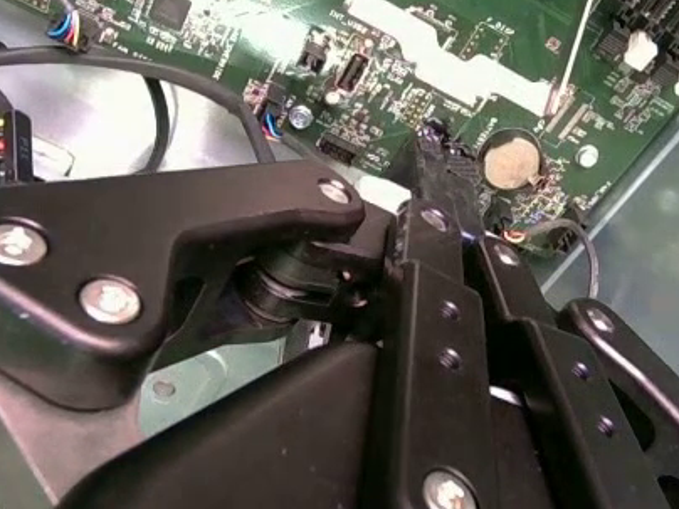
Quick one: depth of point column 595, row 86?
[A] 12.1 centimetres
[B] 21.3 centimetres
B
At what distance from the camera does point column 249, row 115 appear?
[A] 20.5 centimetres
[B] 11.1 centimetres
A
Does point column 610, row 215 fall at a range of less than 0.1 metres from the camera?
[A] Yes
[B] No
B
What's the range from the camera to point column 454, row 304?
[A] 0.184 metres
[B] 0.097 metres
B
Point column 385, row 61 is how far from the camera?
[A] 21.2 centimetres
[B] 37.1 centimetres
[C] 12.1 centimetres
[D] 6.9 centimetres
A
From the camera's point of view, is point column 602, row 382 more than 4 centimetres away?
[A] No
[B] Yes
B
